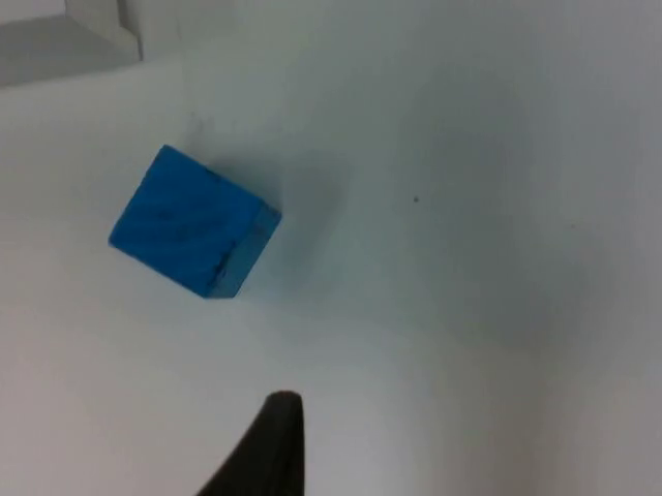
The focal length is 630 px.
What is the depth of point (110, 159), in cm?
31.8
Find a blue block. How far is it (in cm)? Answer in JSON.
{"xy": [191, 236], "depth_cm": 26.1}
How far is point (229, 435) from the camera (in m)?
0.304
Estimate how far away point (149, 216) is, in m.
0.264
